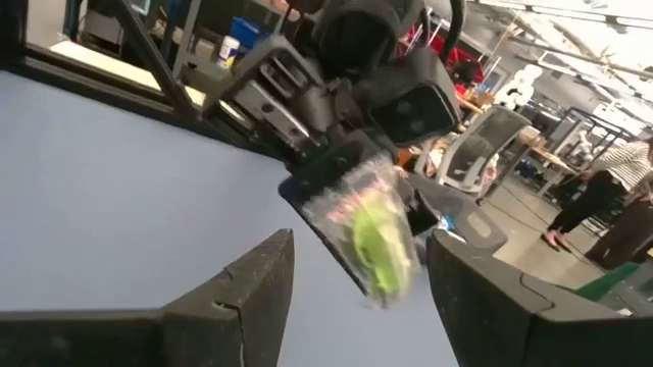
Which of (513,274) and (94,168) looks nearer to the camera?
(513,274)

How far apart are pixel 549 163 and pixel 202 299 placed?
20.002 feet

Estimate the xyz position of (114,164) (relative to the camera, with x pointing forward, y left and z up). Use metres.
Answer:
(0.357, 0.234, 0.023)

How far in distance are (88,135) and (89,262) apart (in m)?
0.19

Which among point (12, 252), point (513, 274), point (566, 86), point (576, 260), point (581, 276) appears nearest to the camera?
point (513, 274)

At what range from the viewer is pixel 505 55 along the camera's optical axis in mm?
4705

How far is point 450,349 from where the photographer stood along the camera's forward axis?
36.8cm

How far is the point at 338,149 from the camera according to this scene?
0.17 meters

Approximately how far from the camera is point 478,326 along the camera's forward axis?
0.07 metres

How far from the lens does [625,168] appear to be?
3.34 metres

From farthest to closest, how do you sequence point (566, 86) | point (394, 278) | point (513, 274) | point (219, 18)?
point (566, 86) > point (219, 18) > point (394, 278) > point (513, 274)

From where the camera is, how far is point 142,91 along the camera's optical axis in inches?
19.25

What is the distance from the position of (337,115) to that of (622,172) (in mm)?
4364

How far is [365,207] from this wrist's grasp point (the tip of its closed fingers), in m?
0.05

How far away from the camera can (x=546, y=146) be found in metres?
5.01

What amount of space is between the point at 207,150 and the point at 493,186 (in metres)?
4.17

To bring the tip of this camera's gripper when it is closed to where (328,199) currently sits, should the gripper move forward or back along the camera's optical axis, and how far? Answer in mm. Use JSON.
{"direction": "forward", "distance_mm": 67}

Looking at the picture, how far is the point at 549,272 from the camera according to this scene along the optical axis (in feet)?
10.41

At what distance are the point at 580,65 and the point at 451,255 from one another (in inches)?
236.53

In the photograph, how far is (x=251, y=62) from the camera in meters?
0.15

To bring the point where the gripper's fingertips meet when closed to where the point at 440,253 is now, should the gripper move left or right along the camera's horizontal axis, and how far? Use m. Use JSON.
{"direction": "right", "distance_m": 0.020}

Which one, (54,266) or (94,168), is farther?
(94,168)

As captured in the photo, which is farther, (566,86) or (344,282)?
(566,86)

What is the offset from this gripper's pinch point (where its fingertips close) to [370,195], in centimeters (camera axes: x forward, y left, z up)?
(5.2, -1.0, 1.4)

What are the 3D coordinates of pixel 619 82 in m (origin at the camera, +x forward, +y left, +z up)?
(4.527, -4.039, 1.437)

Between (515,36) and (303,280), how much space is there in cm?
561.4

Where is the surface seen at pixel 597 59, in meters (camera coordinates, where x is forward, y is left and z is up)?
(4.487, -3.696, 1.734)
